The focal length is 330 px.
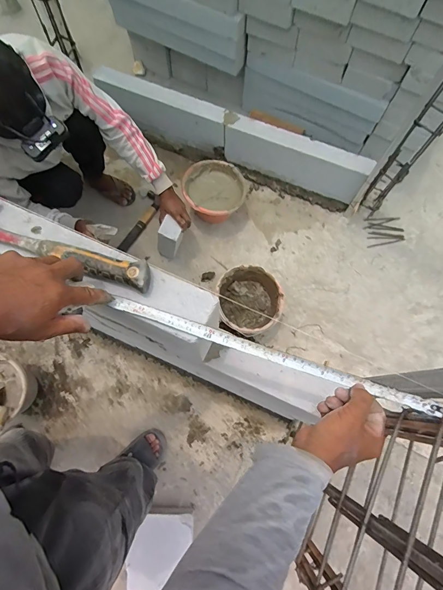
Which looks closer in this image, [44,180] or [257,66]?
[44,180]

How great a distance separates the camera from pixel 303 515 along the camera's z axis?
1.096ft

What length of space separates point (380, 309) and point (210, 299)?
3.656 ft

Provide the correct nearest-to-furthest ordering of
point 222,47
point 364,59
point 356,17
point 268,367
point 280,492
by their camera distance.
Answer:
point 280,492 < point 268,367 < point 356,17 < point 364,59 < point 222,47

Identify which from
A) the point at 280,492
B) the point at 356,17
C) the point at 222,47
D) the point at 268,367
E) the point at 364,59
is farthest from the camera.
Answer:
the point at 222,47

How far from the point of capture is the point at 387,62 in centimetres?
116.7

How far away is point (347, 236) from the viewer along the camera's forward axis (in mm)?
1462

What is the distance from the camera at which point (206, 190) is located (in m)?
1.389

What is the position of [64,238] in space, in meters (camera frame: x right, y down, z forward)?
(-0.232, -0.084, 0.491)

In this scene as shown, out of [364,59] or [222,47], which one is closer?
[364,59]

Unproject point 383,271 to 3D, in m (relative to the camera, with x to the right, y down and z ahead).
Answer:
(0.683, -0.100, 1.398)

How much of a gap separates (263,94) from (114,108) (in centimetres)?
76.6

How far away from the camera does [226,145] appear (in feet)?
4.704

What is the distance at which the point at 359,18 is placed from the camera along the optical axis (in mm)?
1066

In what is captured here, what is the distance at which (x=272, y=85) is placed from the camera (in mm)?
1457

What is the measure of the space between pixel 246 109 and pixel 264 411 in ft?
4.537

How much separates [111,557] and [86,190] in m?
1.375

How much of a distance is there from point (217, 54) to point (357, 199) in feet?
2.695

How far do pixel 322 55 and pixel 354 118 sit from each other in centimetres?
30.6

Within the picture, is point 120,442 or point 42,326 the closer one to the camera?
point 42,326

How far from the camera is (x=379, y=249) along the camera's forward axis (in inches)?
56.35

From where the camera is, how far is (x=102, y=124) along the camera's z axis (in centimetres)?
107.1

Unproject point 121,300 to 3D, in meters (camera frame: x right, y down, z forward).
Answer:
(-0.135, 0.007, 0.447)
